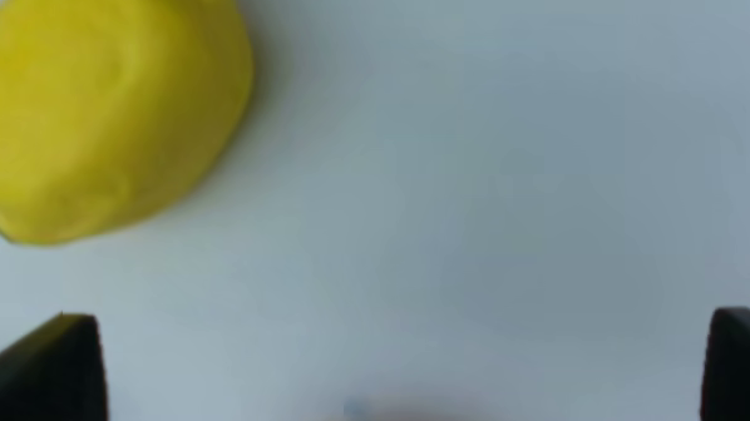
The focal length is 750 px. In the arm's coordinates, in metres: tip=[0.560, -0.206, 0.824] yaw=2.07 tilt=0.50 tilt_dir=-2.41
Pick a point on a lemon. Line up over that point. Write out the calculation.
Lemon: pixel (117, 57)
Spot straight below the gripper: (440, 301)
Gap right in the image ≈ -0.072 m
Gap up in the image ≈ 0.061 m
Image right, in the arm's axes = (cos(yaw), sin(yaw)) = (cos(2.07), sin(2.07)) = (-0.479, 0.878)
Image up, in the arm's axes = (-sin(yaw), cos(yaw)) = (-0.878, -0.479)
Move = gap right × image right + gap up × image up = -0.072 × (-0.479, 0.878) + 0.061 × (-0.878, -0.479) = (-0.019, -0.092) m
Target = tip + move = (0.560, -0.206) + (-0.019, -0.092) = (0.541, -0.298) m
Distance to move = √((-0.019)² + (-0.092)²) = 0.094 m
Already lined up (within 0.02 m)? 0.094 ≥ 0.02, so no
